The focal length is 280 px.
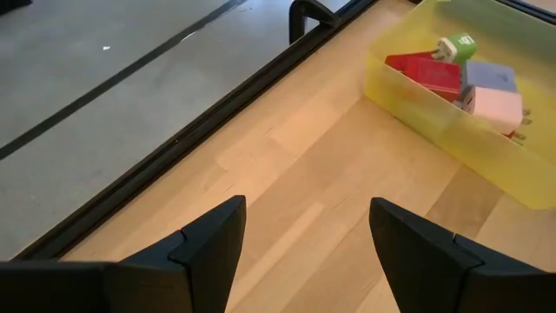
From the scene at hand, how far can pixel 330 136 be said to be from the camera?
13.27 inches

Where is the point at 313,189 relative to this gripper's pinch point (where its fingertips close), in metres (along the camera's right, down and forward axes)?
(0.025, 0.014, 0.195)

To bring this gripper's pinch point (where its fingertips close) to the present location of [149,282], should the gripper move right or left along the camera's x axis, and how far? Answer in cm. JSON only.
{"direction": "left", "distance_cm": 3.1}

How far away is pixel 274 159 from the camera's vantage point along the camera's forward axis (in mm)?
324

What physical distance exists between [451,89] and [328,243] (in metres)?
0.21

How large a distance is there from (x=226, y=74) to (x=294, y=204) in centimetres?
138.0

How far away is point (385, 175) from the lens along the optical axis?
1.019 feet

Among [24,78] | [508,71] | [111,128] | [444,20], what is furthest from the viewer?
[24,78]

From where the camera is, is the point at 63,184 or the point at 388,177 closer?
the point at 388,177

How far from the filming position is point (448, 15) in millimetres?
390

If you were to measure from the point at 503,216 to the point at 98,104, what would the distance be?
1718 mm

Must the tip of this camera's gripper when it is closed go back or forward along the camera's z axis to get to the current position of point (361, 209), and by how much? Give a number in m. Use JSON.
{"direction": "forward", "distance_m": 0.183}

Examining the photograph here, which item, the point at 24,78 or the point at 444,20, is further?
the point at 24,78

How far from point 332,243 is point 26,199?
1511 millimetres

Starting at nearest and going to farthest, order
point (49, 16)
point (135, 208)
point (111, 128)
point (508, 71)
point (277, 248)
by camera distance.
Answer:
1. point (277, 248)
2. point (135, 208)
3. point (508, 71)
4. point (111, 128)
5. point (49, 16)

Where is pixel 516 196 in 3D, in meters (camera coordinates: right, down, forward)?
(0.244, 0.038, 0.288)

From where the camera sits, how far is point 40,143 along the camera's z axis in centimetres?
136.8

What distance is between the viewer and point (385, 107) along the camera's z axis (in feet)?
1.14

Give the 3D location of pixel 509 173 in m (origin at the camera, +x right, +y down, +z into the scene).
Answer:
(0.227, 0.014, 0.276)

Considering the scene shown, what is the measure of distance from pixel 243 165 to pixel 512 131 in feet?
0.96

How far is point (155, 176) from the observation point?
0.31 metres

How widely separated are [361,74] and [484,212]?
220 mm

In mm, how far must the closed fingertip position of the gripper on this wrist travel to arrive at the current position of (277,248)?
181

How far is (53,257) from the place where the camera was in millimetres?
275

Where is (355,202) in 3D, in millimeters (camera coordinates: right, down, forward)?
(79, 45, 297)

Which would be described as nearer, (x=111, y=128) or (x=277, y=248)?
(x=277, y=248)

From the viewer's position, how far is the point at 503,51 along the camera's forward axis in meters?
0.38
